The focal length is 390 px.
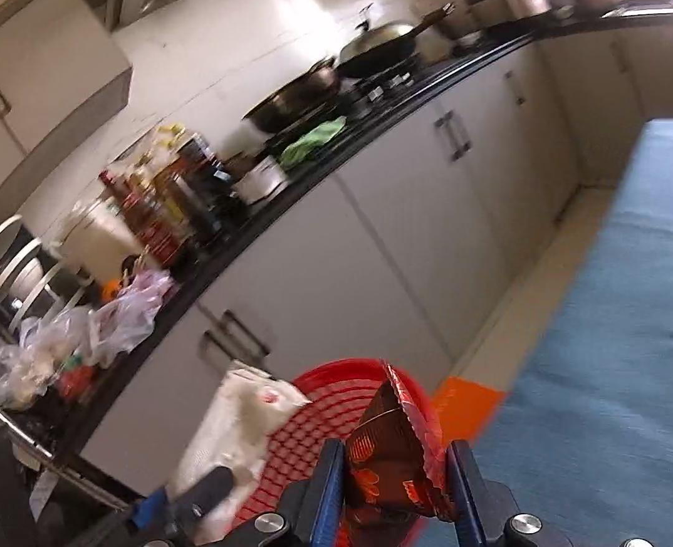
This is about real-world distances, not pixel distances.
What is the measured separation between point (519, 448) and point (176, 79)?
133.8cm

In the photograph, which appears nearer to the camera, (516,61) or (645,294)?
(645,294)

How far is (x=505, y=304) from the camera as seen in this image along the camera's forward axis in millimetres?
1213

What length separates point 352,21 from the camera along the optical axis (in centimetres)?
138.9

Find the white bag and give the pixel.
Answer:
(230,419)

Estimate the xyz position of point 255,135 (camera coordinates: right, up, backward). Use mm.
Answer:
(-282, 480, -1244)

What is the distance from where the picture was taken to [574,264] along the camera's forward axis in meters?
1.178

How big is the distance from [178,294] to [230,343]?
14.4 centimetres

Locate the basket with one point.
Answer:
(299, 432)

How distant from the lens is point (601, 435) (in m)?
0.150

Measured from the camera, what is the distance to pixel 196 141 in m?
0.825

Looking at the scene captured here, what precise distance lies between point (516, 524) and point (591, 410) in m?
0.145

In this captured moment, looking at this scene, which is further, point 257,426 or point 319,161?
point 319,161

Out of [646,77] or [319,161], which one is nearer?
[319,161]

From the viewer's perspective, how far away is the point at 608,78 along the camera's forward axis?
1065 mm

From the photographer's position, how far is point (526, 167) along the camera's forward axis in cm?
120.6

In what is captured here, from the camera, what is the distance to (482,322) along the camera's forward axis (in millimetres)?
1157

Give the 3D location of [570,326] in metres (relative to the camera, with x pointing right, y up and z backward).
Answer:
(0.151, -0.029, -0.214)

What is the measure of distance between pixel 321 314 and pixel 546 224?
3.290 feet
